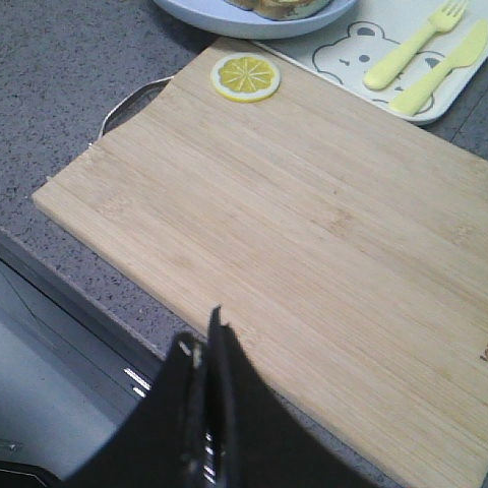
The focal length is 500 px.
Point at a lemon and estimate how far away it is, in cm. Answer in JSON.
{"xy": [245, 76], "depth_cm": 42.4}
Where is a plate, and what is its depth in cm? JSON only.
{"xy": [241, 20], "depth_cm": 41.5}
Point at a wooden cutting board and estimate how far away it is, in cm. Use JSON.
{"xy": [356, 244], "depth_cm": 34.3}
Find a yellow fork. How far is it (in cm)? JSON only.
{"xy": [446, 15], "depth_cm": 48.6}
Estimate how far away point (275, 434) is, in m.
0.072
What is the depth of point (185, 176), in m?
0.373
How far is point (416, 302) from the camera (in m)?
0.320
